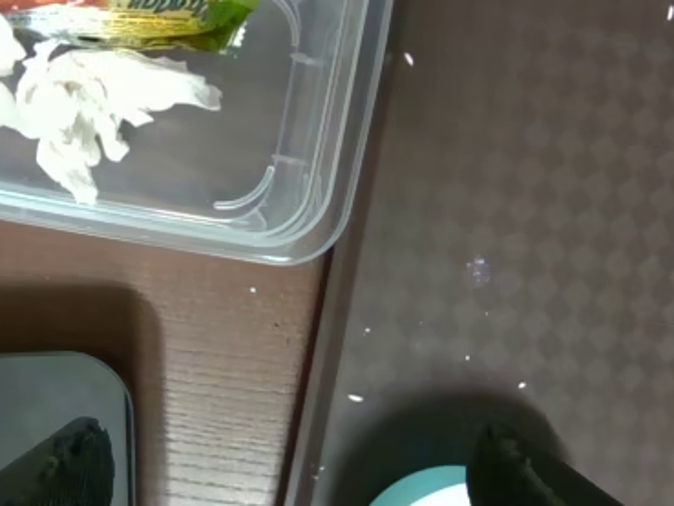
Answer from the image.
> what is distance of the point at (152, 136) to the camera
No need to be exact.
10 in
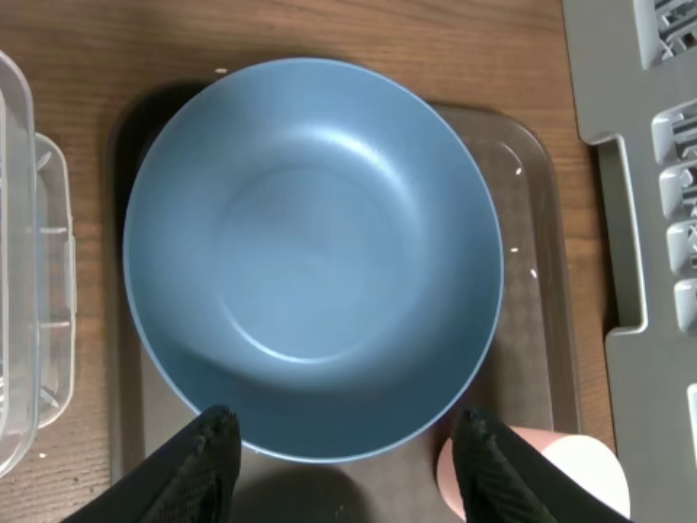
> what is distance of the point at (179, 491) to the camera
No need to be exact.
3 in
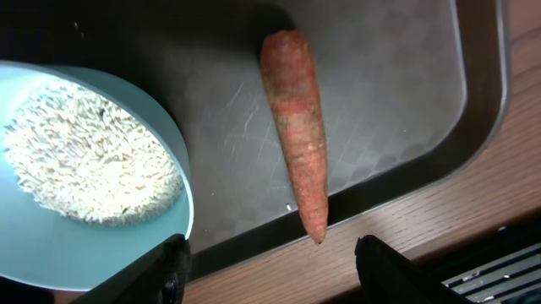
> what is distance of the point at (232, 253) to the camera
No need to be exact.
8 in
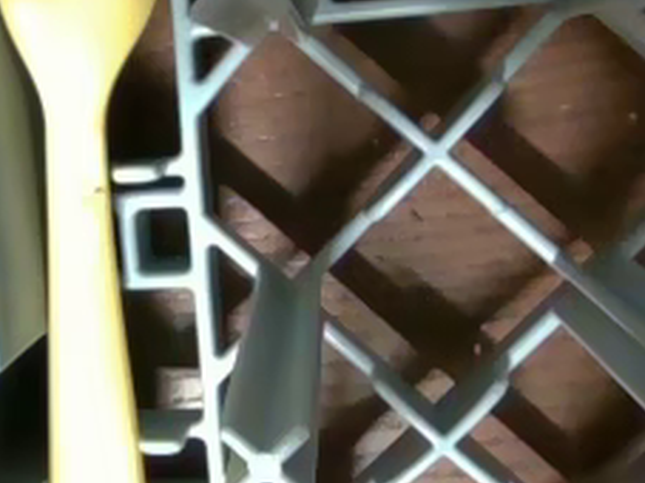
> what is distance of the point at (413, 171) to the camera
No need to be exact.
6 in
